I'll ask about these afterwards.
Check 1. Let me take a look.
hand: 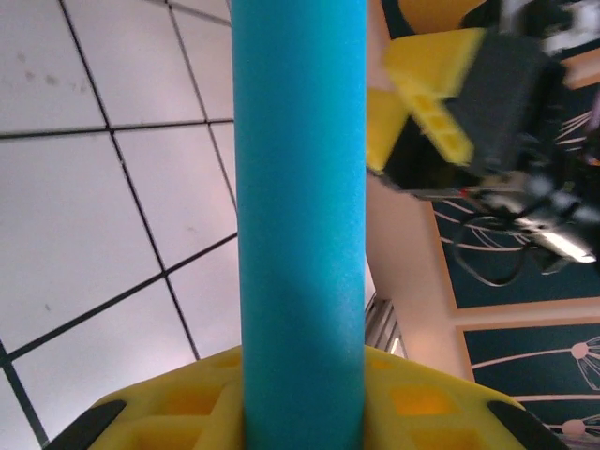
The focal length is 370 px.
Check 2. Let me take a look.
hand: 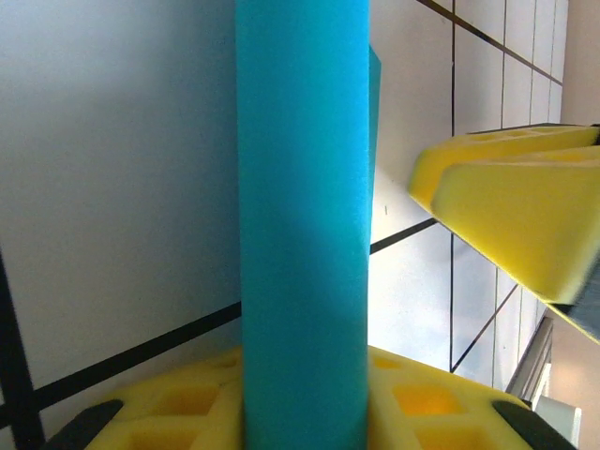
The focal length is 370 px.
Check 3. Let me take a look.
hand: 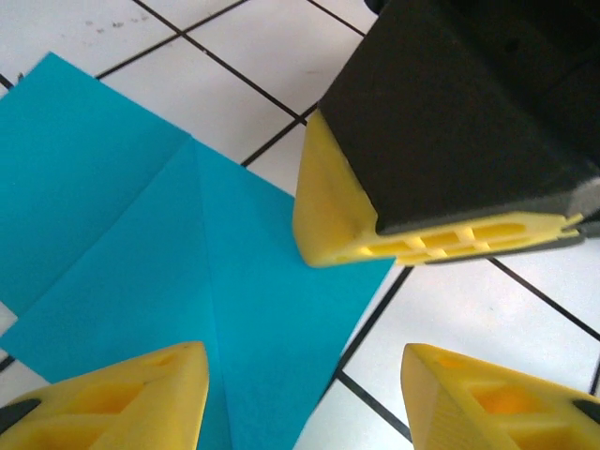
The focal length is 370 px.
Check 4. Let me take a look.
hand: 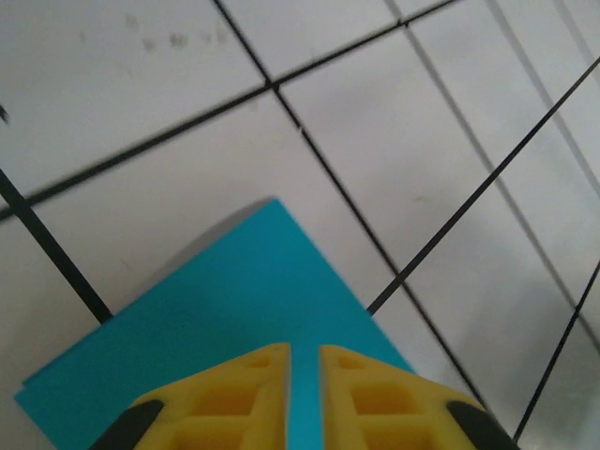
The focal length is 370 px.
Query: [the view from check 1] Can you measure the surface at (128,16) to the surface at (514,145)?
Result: about 0.269 m
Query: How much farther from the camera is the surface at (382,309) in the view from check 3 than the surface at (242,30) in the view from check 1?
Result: 0.114 m
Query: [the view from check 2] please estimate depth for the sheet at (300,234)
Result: about 0.059 m
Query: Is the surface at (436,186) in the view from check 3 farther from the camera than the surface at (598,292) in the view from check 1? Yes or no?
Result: no
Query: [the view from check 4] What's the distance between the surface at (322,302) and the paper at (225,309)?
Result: about 0.038 m
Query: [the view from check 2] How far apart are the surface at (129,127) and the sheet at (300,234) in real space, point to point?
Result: about 0.041 m
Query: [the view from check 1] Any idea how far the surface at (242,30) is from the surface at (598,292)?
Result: about 0.672 m
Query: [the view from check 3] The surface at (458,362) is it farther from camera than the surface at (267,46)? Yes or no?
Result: no
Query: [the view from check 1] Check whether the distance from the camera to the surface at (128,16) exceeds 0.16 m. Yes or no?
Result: yes
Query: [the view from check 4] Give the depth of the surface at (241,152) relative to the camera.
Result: about 0.142 m
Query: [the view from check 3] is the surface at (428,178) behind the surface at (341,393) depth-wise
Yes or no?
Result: no
